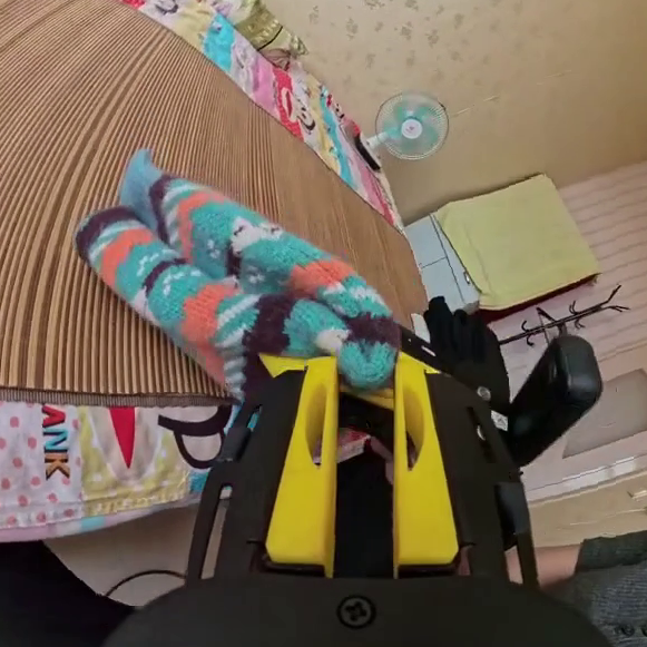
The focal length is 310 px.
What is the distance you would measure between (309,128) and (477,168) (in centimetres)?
164.9

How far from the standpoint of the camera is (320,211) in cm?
94.4

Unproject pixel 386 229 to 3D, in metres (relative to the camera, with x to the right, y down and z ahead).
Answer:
(0.288, -0.444, 1.434)

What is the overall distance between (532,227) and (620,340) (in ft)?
3.81

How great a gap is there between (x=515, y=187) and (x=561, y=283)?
2.965 ft

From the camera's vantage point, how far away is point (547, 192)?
206.8cm

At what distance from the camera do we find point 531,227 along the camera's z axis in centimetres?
209.5

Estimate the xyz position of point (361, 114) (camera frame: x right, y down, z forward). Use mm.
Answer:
(189, -1305, 1729)

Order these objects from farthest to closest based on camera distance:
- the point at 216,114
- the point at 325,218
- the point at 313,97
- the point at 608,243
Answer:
the point at 608,243, the point at 313,97, the point at 325,218, the point at 216,114

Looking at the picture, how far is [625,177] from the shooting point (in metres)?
1.84

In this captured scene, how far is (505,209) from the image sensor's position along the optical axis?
7.265 ft

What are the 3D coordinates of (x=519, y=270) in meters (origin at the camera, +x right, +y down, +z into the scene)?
(1.476, -0.453, 2.099)

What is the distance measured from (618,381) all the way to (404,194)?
2313 mm

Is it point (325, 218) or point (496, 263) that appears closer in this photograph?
point (325, 218)

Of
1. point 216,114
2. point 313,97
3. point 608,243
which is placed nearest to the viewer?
point 216,114

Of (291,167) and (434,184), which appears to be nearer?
(291,167)

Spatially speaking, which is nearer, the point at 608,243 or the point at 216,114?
the point at 216,114

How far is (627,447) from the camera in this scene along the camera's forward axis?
160.5cm

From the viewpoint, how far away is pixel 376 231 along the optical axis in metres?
1.31

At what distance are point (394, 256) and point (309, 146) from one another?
586mm

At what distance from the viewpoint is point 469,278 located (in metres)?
2.26

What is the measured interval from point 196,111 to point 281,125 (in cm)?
41.6

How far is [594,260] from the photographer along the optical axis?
1.82 meters
